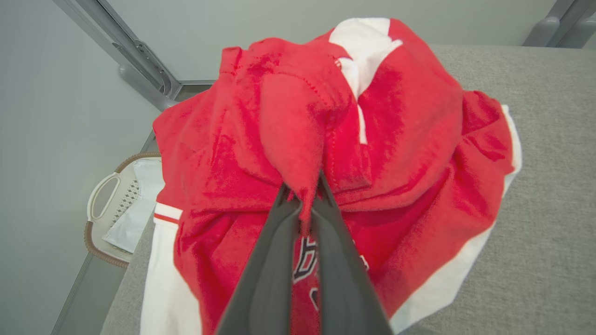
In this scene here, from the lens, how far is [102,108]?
1.671ft

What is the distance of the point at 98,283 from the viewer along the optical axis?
0.514m

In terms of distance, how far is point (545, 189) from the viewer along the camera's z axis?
138 mm

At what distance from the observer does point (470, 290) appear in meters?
0.125

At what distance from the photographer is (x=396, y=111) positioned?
11.9 cm

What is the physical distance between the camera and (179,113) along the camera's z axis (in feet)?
0.730

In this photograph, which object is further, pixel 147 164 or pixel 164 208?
pixel 147 164

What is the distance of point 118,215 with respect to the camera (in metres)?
0.494

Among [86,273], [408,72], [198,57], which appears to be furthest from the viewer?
[198,57]

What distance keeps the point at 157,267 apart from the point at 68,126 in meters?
0.483

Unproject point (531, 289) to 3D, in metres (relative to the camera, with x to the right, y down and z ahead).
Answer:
(0.131, 0.072, 0.118)

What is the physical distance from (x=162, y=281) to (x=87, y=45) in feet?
1.939

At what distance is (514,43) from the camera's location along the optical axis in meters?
0.438

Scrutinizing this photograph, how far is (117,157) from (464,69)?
692 millimetres

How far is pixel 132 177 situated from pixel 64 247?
20.1 centimetres

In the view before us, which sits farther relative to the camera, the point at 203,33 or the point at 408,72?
the point at 203,33

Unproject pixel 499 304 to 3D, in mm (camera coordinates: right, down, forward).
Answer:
(112, 80, 119)

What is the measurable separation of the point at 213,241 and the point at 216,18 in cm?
58.3

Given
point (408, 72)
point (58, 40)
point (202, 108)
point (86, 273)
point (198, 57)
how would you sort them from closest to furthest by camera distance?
point (408, 72) < point (202, 108) < point (58, 40) < point (86, 273) < point (198, 57)

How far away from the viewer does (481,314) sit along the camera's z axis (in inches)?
4.69

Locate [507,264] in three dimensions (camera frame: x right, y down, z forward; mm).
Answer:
(123, 60, 126)

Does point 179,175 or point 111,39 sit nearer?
point 179,175

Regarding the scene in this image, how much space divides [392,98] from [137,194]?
0.612m
